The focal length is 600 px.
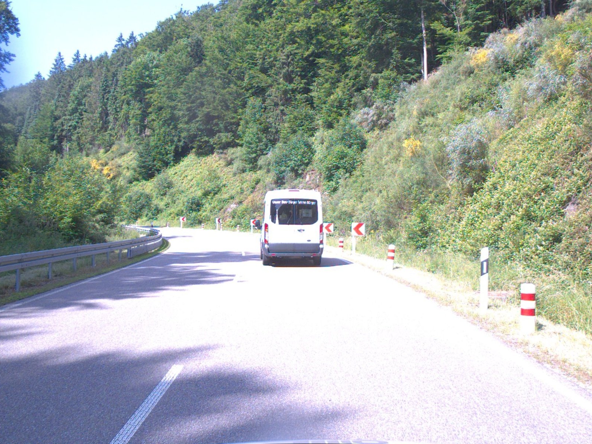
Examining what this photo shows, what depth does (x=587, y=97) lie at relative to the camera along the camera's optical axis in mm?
16614

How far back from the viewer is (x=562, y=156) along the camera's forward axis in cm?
1754

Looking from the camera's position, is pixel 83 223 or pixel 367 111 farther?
pixel 367 111

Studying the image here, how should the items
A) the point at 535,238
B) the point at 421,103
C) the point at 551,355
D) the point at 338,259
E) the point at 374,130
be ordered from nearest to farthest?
the point at 551,355, the point at 535,238, the point at 338,259, the point at 421,103, the point at 374,130

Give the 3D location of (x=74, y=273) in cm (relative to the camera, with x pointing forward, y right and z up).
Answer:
(1693, -622, -138)

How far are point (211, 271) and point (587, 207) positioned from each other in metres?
10.5

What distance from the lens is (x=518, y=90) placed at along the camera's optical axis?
1229 inches

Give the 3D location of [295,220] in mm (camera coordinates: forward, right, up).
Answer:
(19108, -8, 51)

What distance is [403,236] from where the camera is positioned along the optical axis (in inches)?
1062

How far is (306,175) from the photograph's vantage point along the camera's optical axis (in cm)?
6836

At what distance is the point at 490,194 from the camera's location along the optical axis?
2089cm

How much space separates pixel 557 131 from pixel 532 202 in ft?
14.9

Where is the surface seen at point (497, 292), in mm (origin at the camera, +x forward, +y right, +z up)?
(11887, 4028, -1336)

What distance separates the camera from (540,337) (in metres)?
7.50

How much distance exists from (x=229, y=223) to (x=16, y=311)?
208ft

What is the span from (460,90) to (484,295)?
31.0 meters

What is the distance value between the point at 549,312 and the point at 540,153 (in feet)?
31.8

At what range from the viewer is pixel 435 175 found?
27170 millimetres

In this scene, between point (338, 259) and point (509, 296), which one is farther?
point (338, 259)

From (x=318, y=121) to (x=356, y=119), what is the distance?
11833mm

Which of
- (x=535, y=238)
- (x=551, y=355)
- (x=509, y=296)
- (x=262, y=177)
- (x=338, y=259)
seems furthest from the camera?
(x=262, y=177)

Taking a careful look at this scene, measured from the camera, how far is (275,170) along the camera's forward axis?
71936mm

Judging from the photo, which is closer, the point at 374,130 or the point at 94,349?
the point at 94,349
